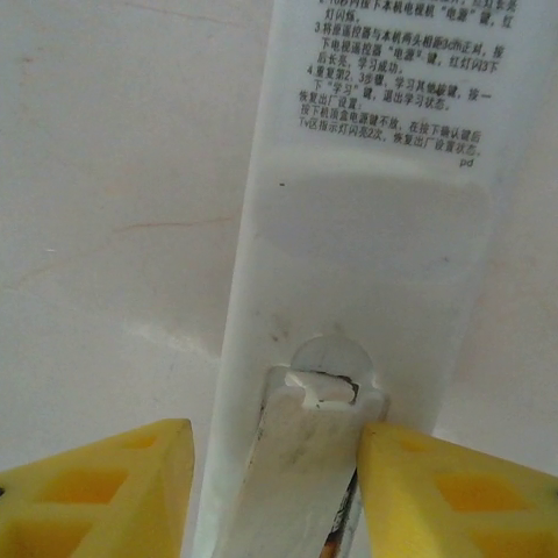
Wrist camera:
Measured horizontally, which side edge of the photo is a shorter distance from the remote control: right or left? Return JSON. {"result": "right"}
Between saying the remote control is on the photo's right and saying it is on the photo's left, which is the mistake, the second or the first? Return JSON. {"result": "the second"}
